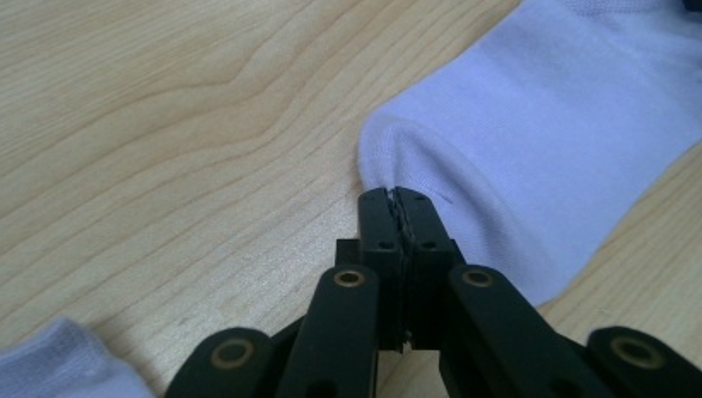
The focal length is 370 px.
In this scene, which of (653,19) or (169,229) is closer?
(169,229)

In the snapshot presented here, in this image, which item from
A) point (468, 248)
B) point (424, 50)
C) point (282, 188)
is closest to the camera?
point (468, 248)

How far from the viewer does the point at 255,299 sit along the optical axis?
10.4 centimetres

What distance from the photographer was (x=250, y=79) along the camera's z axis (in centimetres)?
12.9

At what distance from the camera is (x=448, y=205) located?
10.0 centimetres

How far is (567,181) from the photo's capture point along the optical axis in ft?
0.357

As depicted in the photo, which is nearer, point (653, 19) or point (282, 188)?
point (282, 188)

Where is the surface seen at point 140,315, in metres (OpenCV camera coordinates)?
(-0.057, 0.032, 0.100)

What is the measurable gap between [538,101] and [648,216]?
55 mm

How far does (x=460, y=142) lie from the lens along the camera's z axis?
0.358 ft

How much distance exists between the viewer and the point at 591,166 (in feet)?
0.371

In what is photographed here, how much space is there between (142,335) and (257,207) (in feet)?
0.151

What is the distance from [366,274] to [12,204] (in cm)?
10.8

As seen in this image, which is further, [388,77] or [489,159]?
[388,77]

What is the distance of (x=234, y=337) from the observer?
0.199ft

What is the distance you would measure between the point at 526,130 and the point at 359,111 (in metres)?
0.055

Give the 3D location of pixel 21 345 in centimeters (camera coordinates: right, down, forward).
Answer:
(-7.2, 3.2, 8.1)

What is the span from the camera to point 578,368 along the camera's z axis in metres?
0.050

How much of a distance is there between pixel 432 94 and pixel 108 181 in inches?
4.11

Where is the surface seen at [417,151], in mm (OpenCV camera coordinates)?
(19, -13, 104)

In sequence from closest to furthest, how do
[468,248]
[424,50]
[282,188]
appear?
[468,248] < [282,188] < [424,50]

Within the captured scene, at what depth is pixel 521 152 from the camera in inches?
4.38

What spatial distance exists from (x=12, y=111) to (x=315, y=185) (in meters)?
0.099
